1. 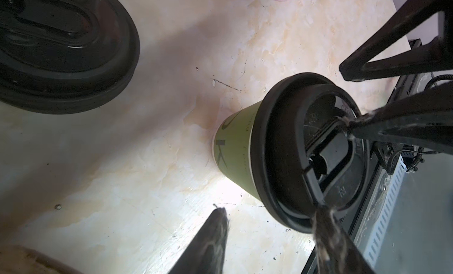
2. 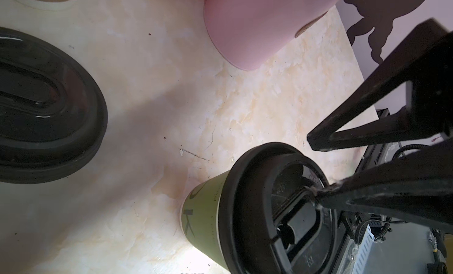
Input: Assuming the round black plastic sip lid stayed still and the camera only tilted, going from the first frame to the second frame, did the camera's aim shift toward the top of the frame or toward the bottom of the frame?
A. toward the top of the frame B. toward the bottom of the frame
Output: A
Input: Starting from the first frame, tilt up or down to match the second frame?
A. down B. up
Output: B
